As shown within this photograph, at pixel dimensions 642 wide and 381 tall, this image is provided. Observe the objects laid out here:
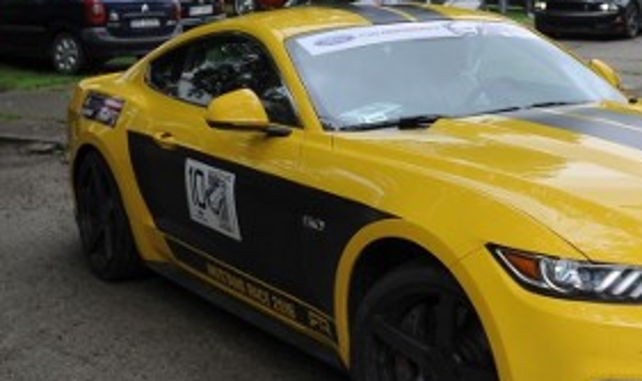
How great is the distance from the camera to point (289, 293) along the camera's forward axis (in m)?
4.56

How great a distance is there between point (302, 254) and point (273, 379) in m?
0.68

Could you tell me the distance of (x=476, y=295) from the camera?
3.49 m

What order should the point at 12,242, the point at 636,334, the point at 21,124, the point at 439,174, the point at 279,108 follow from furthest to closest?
the point at 21,124 → the point at 12,242 → the point at 279,108 → the point at 439,174 → the point at 636,334

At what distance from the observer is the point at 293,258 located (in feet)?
14.7

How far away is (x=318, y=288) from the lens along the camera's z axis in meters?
4.32

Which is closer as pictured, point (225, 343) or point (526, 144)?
point (526, 144)

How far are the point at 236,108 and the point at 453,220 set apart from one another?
1230 millimetres

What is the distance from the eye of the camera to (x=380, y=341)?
12.9ft

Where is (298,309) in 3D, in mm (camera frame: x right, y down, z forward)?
(-86, 464, 4518)

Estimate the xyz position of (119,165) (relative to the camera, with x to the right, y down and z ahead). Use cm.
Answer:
(-102, -13, 593)

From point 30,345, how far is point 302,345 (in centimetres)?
151

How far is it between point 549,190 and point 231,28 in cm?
227

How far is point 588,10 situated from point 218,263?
1786cm

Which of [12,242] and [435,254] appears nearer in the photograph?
[435,254]

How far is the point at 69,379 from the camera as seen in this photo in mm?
4909

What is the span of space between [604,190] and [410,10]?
6.91 feet

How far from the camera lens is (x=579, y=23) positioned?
21758mm

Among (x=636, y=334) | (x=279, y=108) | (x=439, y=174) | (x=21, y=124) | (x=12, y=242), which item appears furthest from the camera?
(x=21, y=124)

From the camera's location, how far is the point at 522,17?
27.1 metres

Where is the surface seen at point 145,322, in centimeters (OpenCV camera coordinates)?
(-84, 63, 560)

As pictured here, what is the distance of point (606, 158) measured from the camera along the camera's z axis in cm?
387
